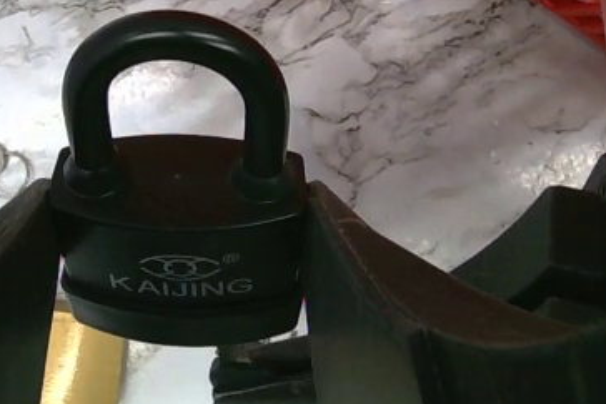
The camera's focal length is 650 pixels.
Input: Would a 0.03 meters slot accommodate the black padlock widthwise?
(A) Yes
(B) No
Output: (B) No
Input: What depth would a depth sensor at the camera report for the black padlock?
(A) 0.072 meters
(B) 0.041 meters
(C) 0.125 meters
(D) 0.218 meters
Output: (C) 0.125 meters
